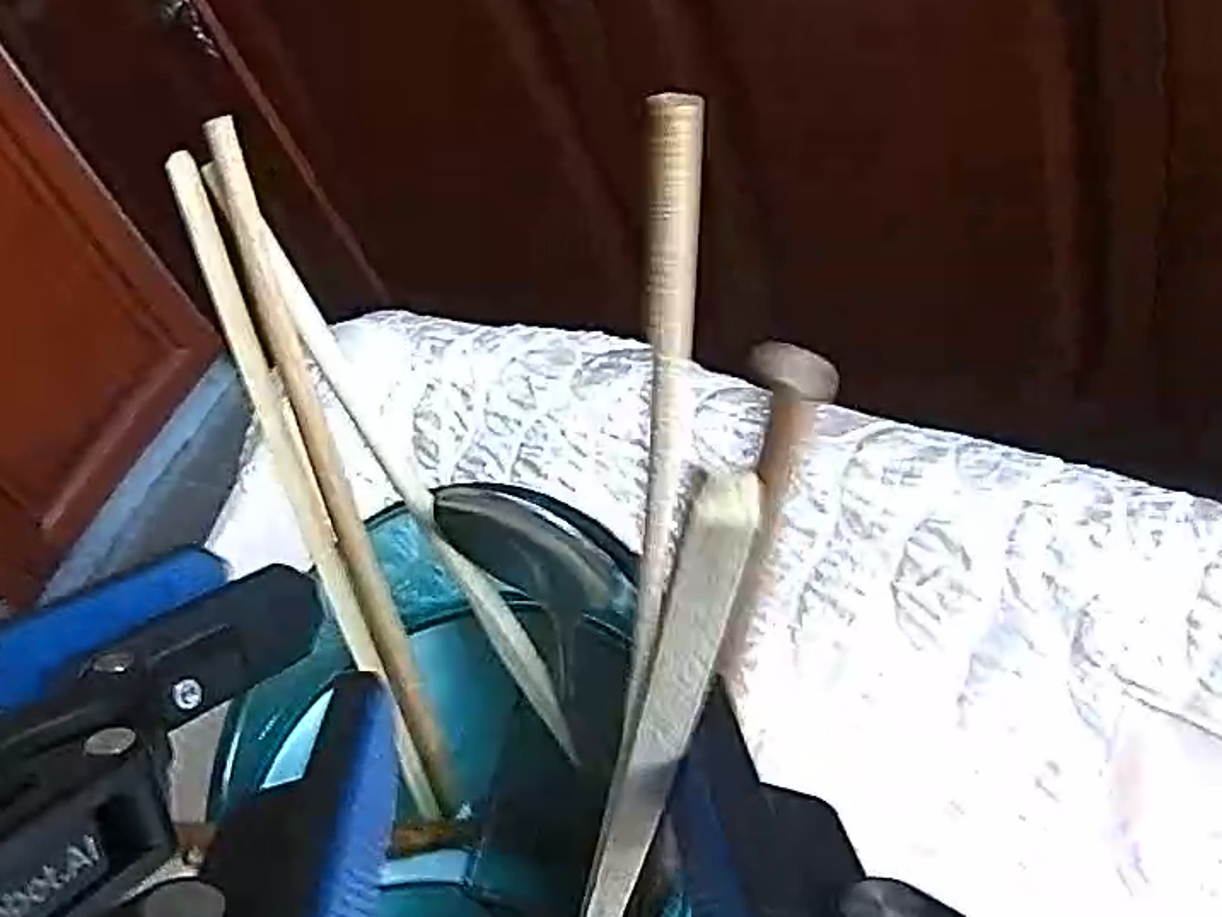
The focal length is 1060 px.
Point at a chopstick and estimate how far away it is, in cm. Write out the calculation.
Pixel: (477, 583)
Edge pixels: (268, 256), (576, 748)
Size in the image = sqrt((576 - 268)**2 + (748 - 256)**2) = 580 px
Real size ~ 12.9 cm
Distance from the camera = focal length * real size / size in the image = 1060 * 12.9 / 580 = 23.6 cm
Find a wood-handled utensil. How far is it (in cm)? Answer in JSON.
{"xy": [722, 513], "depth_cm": 9.7}
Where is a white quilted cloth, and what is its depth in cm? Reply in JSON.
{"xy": [1149, 782], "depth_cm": 22.8}
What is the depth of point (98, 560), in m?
1.349
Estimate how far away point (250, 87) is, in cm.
97.0
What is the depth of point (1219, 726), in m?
0.217
